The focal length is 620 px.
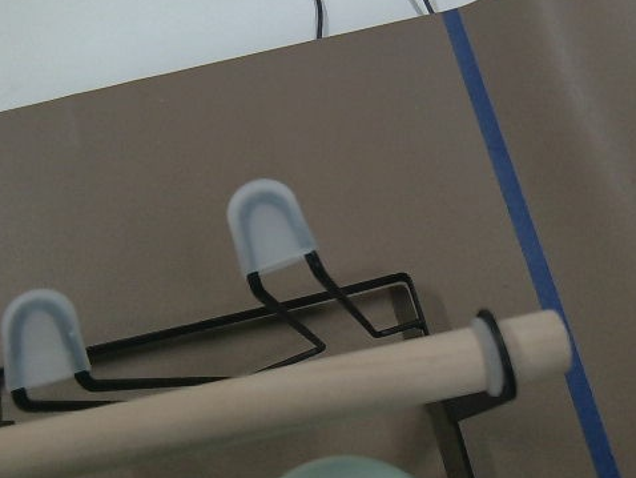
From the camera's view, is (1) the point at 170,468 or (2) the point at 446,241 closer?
(1) the point at 170,468

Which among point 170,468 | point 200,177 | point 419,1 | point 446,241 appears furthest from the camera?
point 419,1

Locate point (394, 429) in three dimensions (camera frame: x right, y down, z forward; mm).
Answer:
(37, 92, 294)

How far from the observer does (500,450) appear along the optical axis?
0.940 ft

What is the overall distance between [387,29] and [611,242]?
178 millimetres

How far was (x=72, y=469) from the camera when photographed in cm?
13.0

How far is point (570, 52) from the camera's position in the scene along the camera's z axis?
0.350 meters

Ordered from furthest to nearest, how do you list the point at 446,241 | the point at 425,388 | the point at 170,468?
the point at 446,241 > the point at 170,468 > the point at 425,388

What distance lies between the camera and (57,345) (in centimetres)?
15.9

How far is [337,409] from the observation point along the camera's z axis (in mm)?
128

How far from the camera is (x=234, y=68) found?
0.374m

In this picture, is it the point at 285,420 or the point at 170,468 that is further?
the point at 170,468

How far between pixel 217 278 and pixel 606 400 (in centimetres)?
20.5

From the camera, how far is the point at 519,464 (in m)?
0.284

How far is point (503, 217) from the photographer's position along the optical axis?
0.326 meters

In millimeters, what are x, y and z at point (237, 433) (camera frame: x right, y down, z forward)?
(-17, 41, 129)

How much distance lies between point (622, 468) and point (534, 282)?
9.6 centimetres

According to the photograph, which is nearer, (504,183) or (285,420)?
(285,420)

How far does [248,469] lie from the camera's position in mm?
296

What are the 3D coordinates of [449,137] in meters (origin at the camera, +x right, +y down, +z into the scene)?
(0.073, -0.057, 0.345)

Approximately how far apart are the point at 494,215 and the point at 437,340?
21.1 centimetres

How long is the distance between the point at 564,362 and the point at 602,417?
192 millimetres

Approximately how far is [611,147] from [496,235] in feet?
0.267
